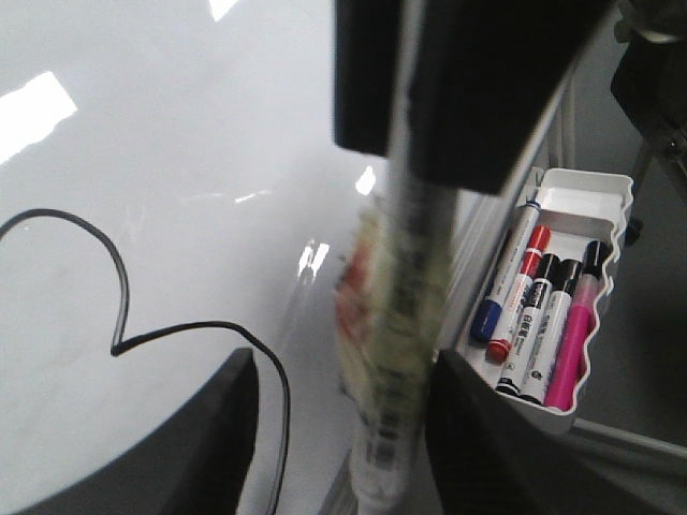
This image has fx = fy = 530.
Looking at this photo, is point x=451, y=393 or point x=639, y=268 farther from where the picture was taken? Answer: Given point x=451, y=393 and point x=639, y=268, the farther one from the lens is point x=639, y=268.
camera to point x=119, y=83 distance pls Answer: The distance from the camera to point x=119, y=83 is 0.201 m.
Range to point x=269, y=337? Answer: The camera sees point x=269, y=337 at a depth of 0.191 m.
Work out how far point x=18, y=296 is from the camera's viewpoint. Answer: The z-distance from the camera to point x=18, y=296 is 0.158 m.
Where along the depth axis is point x=324, y=449, counting from the camera? Answer: The z-distance from the camera to point x=324, y=449 is 0.185 m.
Is point x=282, y=496 at less than 0.075 m from the camera? Return a boolean. Answer: False
